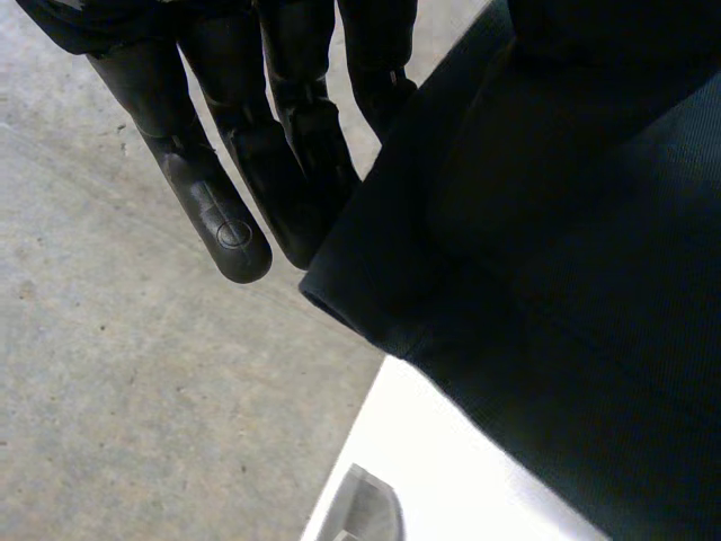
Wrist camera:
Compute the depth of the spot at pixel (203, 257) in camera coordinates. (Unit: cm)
Approximately 53.7cm.
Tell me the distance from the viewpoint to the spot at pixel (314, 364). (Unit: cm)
Approximately 56.2cm.
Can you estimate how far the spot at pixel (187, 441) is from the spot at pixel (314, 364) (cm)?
Approximately 17.0cm.
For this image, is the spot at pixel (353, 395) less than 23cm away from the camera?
No.
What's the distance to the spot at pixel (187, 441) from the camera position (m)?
Approximately 0.504m.
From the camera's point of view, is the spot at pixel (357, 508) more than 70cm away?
No.
